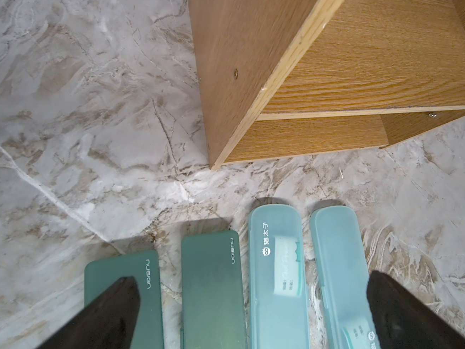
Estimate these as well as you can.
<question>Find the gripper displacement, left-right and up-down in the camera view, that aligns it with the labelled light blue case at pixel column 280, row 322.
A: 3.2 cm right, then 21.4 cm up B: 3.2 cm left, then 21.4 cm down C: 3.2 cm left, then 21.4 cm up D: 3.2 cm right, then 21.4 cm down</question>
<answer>D</answer>
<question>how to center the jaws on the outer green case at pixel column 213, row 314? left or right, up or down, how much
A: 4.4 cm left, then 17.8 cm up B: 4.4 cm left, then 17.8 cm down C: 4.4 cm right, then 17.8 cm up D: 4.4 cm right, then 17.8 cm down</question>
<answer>B</answer>
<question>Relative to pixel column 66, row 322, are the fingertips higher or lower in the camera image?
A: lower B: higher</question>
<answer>B</answer>
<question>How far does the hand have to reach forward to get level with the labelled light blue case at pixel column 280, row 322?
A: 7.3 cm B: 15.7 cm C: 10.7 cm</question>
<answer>C</answer>
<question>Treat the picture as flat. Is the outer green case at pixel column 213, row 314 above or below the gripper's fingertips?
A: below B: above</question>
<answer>A</answer>
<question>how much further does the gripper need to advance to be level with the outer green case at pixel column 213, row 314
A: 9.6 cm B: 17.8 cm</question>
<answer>A</answer>
